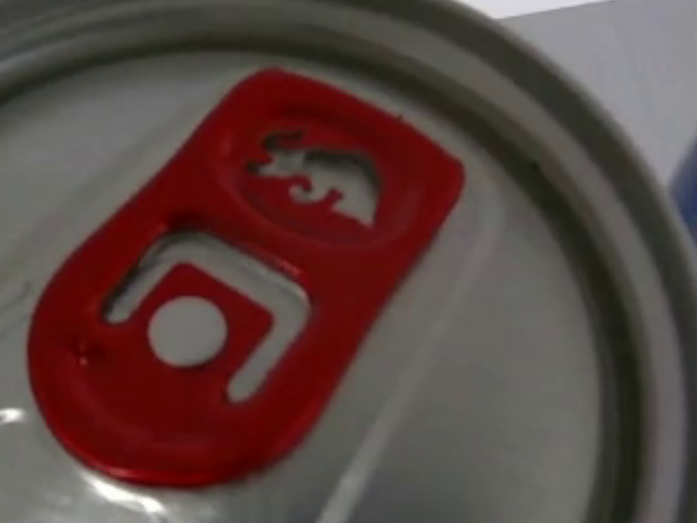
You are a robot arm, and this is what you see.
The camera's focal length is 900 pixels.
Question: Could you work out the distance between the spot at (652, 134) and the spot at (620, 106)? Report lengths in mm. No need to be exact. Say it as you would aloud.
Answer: Eleven millimetres

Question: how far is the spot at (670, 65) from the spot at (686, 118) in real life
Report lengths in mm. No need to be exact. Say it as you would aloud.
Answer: Seventeen millimetres

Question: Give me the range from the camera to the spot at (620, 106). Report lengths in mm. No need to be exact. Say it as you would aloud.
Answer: Two hundred thirty-eight millimetres

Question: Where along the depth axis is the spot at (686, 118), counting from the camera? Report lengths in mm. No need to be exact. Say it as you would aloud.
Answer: Two hundred thirty-seven millimetres

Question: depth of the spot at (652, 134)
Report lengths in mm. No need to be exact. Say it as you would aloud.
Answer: Two hundred thirty-five millimetres

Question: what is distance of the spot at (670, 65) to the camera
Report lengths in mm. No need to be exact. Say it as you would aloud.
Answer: Two hundred forty-four millimetres

